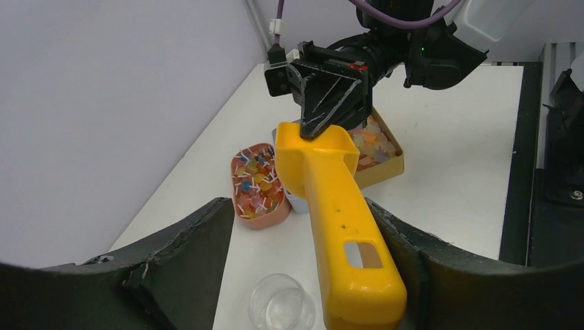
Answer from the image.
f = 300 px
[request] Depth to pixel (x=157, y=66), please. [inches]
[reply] 26.3 inches
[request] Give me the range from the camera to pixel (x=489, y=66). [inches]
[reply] 25.5 inches
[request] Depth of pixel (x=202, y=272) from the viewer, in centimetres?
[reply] 10.6 centimetres
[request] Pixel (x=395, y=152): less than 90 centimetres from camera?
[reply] yes
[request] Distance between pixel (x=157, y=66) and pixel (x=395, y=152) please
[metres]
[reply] 0.548 metres
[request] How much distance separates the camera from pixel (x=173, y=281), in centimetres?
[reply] 8.1 centimetres
